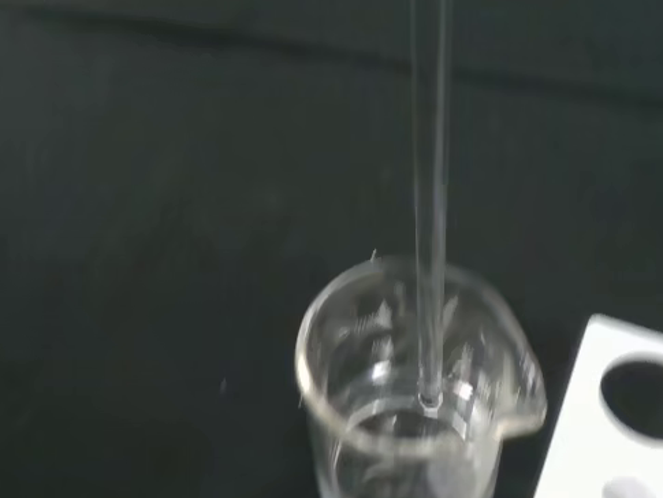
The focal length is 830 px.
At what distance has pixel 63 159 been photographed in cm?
46.0

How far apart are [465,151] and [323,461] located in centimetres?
22.7

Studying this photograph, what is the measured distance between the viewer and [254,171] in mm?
447

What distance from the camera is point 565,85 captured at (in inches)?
18.76

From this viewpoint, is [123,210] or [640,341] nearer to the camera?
[640,341]

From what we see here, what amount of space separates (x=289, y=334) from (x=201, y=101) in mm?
175

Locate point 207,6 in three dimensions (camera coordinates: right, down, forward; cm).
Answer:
(-8.1, -15.9, 54.7)

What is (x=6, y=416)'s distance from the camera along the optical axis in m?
0.357

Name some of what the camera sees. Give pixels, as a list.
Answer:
- thin clear glass rod (431, 182)
- small clear glass beaker (408, 434)

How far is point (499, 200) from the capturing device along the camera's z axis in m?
0.424

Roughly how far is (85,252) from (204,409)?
0.113 metres

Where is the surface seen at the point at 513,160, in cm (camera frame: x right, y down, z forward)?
(9.5, -4.6, 44.1)

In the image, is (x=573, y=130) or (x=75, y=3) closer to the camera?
(x=573, y=130)

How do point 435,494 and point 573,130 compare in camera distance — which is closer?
point 435,494

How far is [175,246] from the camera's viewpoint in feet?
1.362

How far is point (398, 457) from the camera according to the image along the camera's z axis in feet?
0.796

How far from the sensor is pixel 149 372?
0.368 meters

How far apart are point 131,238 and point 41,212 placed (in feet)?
0.178
